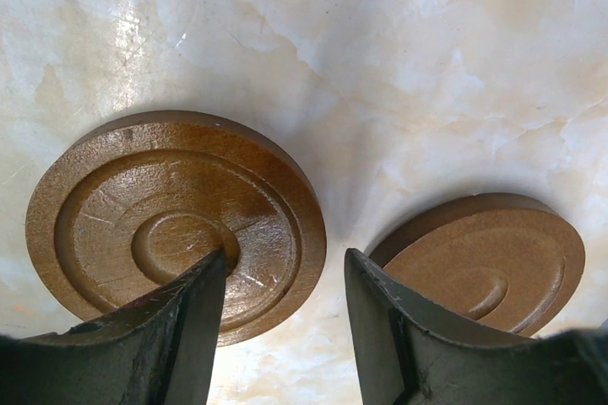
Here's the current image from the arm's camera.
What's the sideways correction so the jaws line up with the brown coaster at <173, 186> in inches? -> Taken left-right from the claw, the brown coaster at <173, 186> is located 1.5 inches left.
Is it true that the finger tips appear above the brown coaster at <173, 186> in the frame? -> No.
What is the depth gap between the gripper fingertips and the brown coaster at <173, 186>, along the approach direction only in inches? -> Along where the gripper points, the separation between its tips and the brown coaster at <173, 186> is 0.3 inches.
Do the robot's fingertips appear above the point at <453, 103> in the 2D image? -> No.
